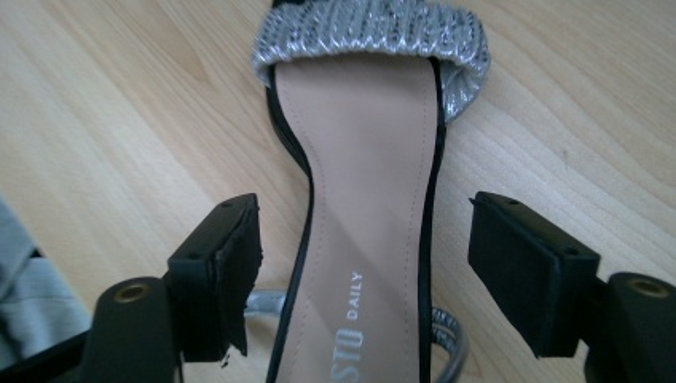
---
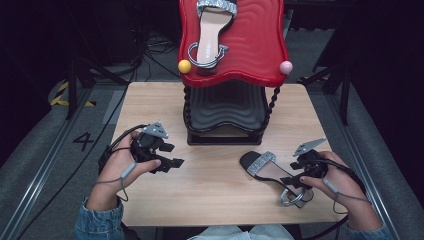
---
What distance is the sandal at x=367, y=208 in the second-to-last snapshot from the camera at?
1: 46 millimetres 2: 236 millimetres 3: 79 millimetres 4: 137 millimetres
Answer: 4
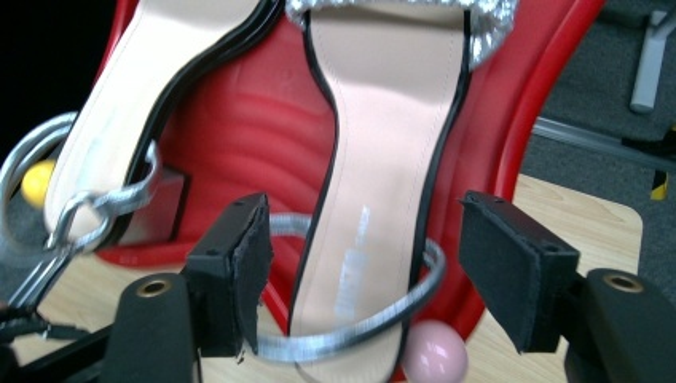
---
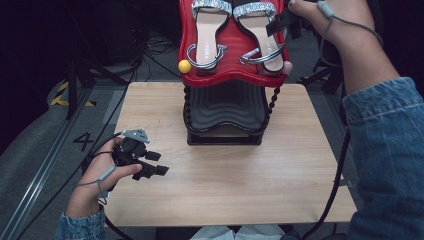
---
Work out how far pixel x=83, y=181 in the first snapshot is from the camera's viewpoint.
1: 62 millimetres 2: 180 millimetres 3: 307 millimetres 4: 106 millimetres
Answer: 2
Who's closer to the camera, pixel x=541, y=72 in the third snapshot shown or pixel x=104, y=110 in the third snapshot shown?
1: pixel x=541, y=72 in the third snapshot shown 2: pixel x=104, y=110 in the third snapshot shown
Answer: 1
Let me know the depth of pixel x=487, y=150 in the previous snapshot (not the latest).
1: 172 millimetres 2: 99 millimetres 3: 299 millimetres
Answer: 1
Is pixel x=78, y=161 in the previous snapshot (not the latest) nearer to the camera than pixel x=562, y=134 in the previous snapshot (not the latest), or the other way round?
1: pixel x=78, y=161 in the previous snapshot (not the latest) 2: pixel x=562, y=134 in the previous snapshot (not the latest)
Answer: 1
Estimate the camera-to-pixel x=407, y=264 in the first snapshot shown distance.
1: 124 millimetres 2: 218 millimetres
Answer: 1
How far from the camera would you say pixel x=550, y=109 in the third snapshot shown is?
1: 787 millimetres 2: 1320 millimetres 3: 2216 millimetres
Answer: 2
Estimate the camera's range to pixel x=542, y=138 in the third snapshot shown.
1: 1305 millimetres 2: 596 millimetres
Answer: 1
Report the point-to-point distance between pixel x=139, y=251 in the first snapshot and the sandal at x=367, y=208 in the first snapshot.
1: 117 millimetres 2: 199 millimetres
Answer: 1
